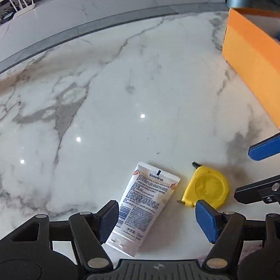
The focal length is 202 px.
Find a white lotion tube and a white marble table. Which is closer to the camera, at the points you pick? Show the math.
White lotion tube: pixel (142, 206), depth ~ 20.7 cm
White marble table: pixel (131, 97), depth ~ 30.9 cm
Compare the depths: 20.7 < 30.9
Closer to the camera: white lotion tube
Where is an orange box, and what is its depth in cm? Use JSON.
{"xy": [263, 67], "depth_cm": 25.8}
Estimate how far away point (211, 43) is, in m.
0.386
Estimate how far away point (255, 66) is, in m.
0.275
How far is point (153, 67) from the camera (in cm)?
34.3
